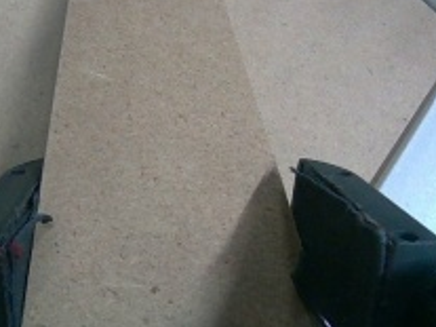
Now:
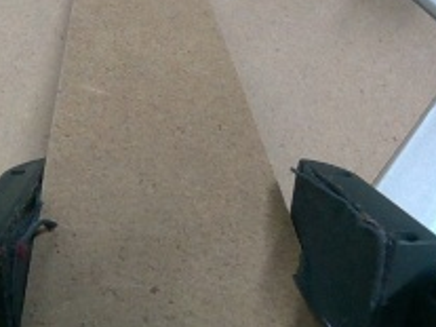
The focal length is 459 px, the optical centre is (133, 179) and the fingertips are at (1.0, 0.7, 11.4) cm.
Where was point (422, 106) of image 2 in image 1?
[427, 89]
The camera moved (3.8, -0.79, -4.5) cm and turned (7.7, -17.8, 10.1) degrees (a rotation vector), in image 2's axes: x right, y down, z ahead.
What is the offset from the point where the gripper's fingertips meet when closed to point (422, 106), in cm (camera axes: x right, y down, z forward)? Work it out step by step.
Same point in image 1: (427, 89)
Lens distortion: small
With the camera's turn undone = (427, 89) rotated by (-7.7, 17.8, -10.1) degrees = (649, 56)
Shift in x = 649 − 422 = 227 px
Pixels from centre = 649 − 133 = 516 px
Depth = (focal length × move right − pixels from centre × move ahead) / shift = (459 × 3.8 − 516 × (-4.5)) / 227 = (1744.2 − (-2322)) / 227 = 4066.2 / 227 = 17.9 cm
Right of the camera = (x − centre x) × depth / focal length = (422 − 133) × 17.9 / 459 = 11.3 cm
Down from the camera = (y − centre y) × depth / focal length = (106 − 179) × 17.9 / 459 = -2.8 cm
From the fingertips = (right, down, depth) − fingertips = (11.3, -2.8, 17.9) − (1.0, 0.7, 11.4) = (10.3, -3.5, 6.5) cm
Between the fingers? no
